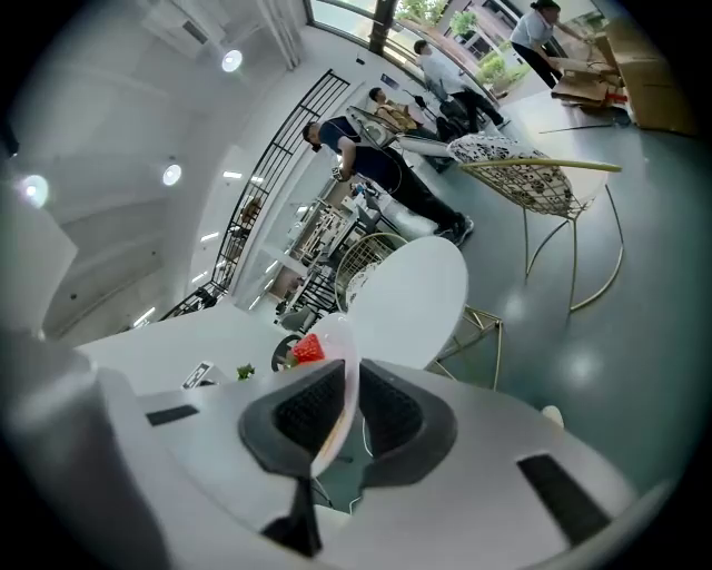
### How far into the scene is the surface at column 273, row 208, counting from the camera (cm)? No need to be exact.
413 cm

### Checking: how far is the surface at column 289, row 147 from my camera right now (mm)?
3573 mm

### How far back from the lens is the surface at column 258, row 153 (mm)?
3537 mm

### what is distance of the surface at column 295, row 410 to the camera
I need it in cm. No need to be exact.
6 cm

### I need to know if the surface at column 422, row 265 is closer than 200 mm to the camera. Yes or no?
No

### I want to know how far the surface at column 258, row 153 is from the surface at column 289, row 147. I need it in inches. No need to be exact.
35 in

